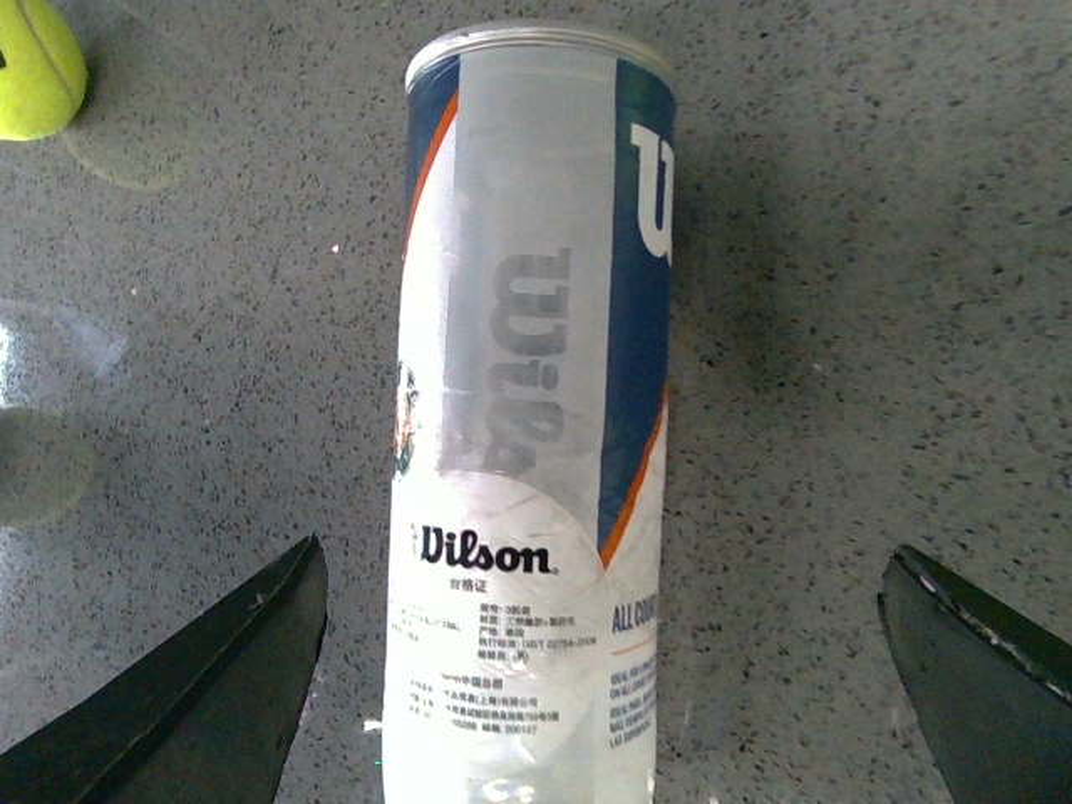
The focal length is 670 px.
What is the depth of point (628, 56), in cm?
14.5
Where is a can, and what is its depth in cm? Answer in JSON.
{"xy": [533, 322], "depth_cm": 14.1}
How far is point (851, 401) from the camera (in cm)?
18.4
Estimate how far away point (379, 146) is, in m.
0.258
